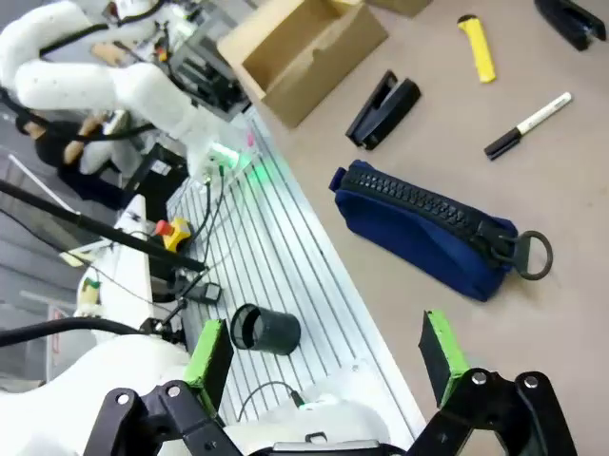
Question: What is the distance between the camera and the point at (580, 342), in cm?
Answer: roughly 22.7 cm

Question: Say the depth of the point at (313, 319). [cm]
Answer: roughly 60.1 cm

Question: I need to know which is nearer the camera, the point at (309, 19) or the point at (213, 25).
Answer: the point at (309, 19)

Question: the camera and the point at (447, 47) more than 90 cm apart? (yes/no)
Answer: no

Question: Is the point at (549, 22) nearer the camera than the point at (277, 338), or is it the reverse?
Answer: the point at (549, 22)

